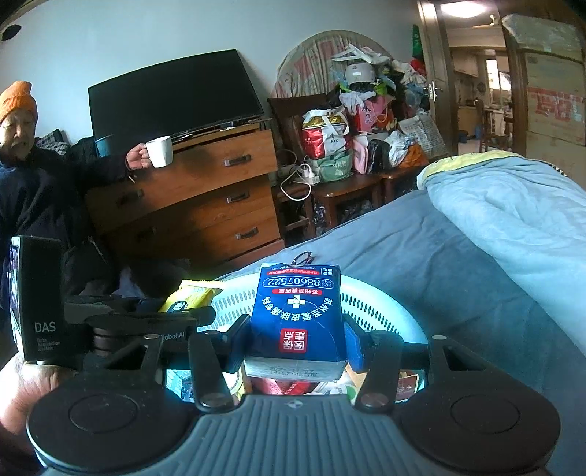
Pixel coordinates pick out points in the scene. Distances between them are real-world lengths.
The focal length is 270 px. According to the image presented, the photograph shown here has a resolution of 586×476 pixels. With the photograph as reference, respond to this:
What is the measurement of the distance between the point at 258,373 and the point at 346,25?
2128 mm

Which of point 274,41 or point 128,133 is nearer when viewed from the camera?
point 128,133

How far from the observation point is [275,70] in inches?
53.42

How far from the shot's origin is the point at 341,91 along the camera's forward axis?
1.482m

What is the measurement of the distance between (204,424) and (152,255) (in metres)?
1.165

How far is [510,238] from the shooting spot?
0.468 metres

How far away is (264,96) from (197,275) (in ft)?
3.487

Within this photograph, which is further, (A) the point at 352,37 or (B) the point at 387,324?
(A) the point at 352,37

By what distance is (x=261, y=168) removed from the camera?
105.8 cm

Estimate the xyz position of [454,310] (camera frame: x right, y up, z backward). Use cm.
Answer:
(28.5, -10.1, -42.0)

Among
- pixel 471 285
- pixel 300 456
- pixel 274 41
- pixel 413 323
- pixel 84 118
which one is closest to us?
pixel 300 456

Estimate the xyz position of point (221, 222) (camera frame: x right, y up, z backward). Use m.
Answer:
(-0.320, 0.135, -1.177)

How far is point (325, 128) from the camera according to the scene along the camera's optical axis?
1.317 meters

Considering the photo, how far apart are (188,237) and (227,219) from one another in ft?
0.626

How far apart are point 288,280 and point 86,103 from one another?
1.583 metres

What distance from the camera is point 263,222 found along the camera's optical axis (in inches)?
50.36

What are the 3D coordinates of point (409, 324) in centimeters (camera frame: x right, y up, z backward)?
(13.7, -8.4, -29.9)

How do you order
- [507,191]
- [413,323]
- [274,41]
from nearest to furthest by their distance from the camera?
1. [413,323]
2. [507,191]
3. [274,41]

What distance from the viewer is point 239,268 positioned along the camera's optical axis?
1.303 meters

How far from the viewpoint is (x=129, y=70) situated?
1.008 m

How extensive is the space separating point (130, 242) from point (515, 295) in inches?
48.54

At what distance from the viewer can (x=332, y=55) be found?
1.433m

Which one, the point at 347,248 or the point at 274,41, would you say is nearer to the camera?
the point at 347,248
